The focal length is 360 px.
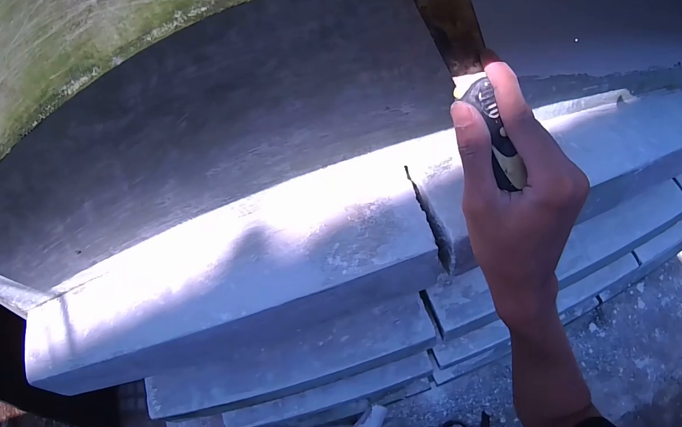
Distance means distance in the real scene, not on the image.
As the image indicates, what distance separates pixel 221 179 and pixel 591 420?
395 mm

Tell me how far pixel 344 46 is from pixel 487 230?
5.65 inches

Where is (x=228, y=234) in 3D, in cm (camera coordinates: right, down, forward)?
(-10.1, 1.7, 30.3)

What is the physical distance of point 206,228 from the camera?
314mm

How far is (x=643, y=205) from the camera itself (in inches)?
18.60

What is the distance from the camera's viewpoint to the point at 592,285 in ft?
2.164

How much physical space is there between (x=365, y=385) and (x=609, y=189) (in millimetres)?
622

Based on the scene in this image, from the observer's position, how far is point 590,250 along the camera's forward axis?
18.62 inches

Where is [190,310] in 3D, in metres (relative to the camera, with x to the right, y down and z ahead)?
(-0.129, 0.078, 0.271)

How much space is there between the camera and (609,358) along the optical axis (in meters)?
1.151

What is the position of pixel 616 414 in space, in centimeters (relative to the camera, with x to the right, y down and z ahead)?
(114.8, 87.4, 98.5)

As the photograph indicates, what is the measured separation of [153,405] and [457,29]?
674 millimetres

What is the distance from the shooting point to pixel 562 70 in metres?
0.253

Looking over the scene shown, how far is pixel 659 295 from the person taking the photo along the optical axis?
118.9 centimetres

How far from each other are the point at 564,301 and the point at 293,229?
698mm

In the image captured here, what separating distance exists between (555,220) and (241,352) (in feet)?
1.635

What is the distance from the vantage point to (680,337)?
1034 millimetres

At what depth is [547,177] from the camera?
0.537ft
